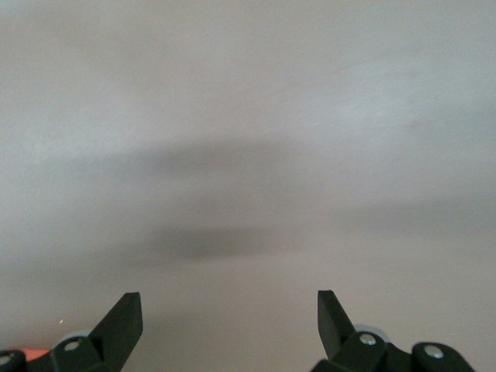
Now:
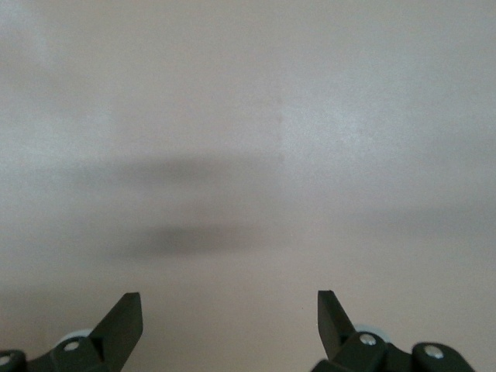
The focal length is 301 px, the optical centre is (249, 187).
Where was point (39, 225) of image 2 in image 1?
[119, 219]
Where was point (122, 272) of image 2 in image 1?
[215, 271]
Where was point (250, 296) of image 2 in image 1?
[369, 298]
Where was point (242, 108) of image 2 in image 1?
[362, 66]
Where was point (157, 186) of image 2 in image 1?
[255, 169]
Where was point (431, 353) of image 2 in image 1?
on the gripper
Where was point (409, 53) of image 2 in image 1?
out of view
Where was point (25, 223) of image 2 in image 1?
[105, 217]
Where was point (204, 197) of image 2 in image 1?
[314, 180]
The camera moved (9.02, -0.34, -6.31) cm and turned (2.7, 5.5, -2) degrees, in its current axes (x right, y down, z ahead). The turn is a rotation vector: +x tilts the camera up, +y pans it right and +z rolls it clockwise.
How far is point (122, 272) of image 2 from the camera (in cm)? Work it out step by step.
Match in image 1: (215, 271)
Lens distortion: small
Corrected for the turn = (215, 271) rotated by (-2.7, -5.5, 2) degrees = (181, 286)
Shift in x = 181 − 122 = 59 px
Pixels from centre = 181 − 249 = -68 px
Depth = (focal length × move right − pixels from centre × move ahead) ÷ shift = (301 × 9.02 − (-68) × (-6.31)) ÷ 59 = (2715.02 − 429.08) ÷ 59 = 2285.94 ÷ 59 = 38.7 cm
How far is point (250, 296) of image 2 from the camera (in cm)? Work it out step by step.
Match in image 1: (369, 298)
Lens distortion: small
Corrected for the turn = (369, 298) rotated by (-2.7, -5.5, 2) degrees = (334, 314)
Shift in x = 334 − 250 = 84 px
Pixels from centre = 334 − 249 = 85 px
Depth = (focal length × move right − pixels from centre × move ahead) ÷ shift = (301 × 9.02 − 85 × (-6.31)) ÷ 84 = (2715.02 − (-536.35)) ÷ 84 = 3251.37 ÷ 84 = 38.7 cm
